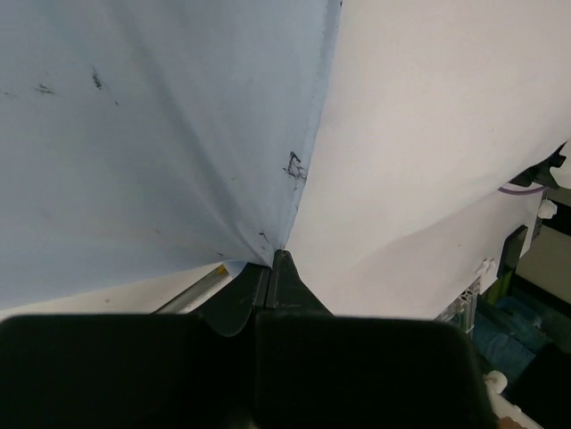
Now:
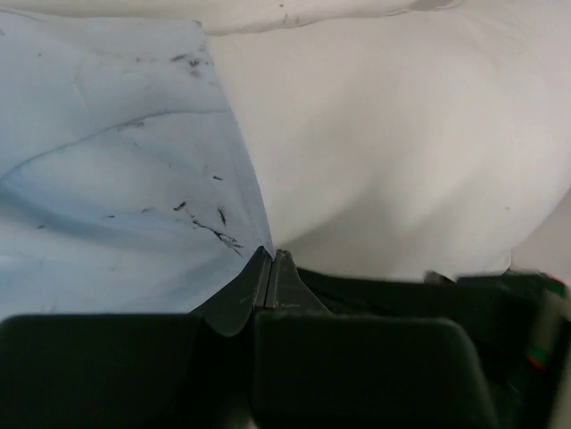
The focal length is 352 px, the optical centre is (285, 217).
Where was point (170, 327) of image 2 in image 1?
on the gripper
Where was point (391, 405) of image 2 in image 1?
on the gripper
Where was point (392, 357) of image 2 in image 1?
on the gripper
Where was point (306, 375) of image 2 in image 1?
on the gripper
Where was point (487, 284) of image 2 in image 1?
moved
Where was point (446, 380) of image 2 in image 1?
on the gripper
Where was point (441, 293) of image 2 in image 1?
moved
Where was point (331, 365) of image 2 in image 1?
on the gripper
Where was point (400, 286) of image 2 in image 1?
moved
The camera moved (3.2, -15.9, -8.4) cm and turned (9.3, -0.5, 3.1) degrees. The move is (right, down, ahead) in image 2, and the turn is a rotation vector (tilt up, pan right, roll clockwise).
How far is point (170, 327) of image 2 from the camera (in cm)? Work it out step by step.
In image 1: it moves with the camera, so can't triangulate
Depth ≈ 3.4 cm
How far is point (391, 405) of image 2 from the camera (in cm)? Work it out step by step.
In image 1: it moves with the camera, so can't triangulate
Depth ≈ 2.9 cm
